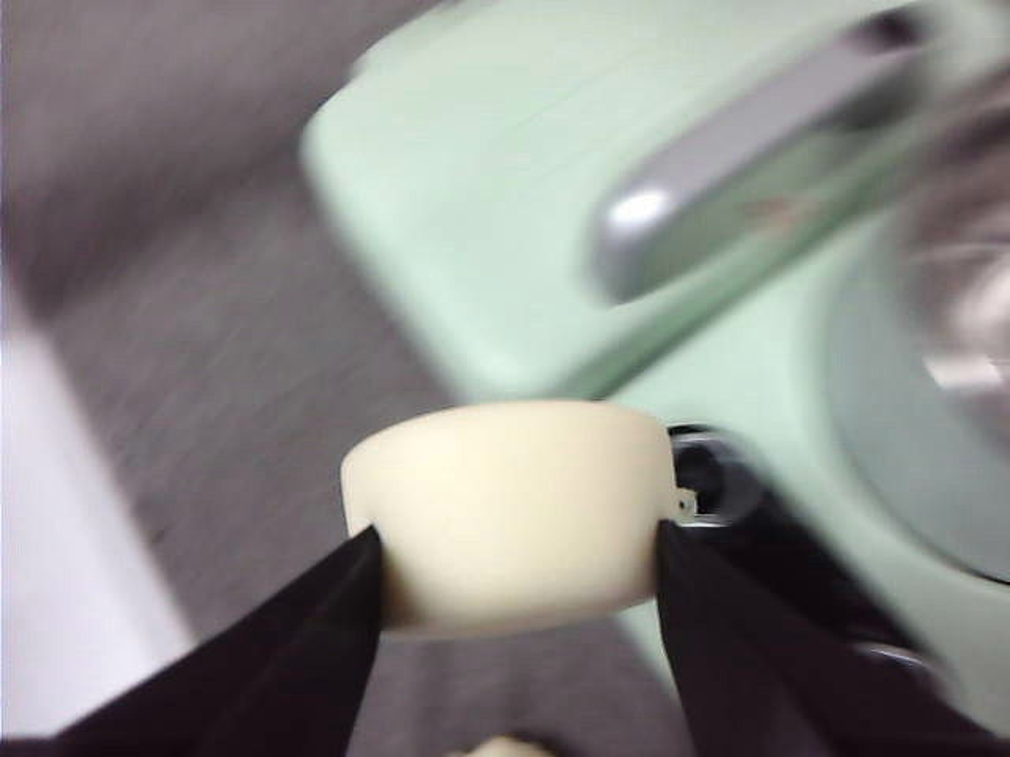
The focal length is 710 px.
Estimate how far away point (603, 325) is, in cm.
23.9
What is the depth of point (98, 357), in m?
0.354
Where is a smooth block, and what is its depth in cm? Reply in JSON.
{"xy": [513, 511], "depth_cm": 10.4}
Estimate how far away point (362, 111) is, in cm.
28.1
